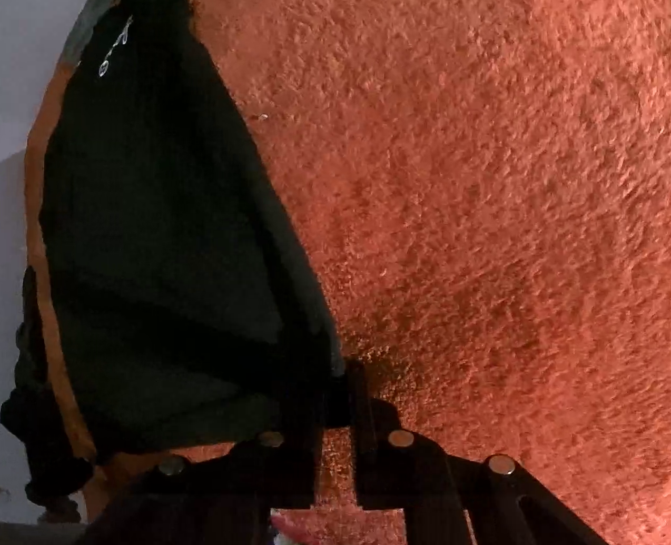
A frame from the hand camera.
- camera to the dark green garment at (155, 225) distance pls
- ~13.8cm
- Now find how far the point at (309, 76) is from the point at (345, 250).
- ~7.6cm
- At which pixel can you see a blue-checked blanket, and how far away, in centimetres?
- blue-checked blanket not visible
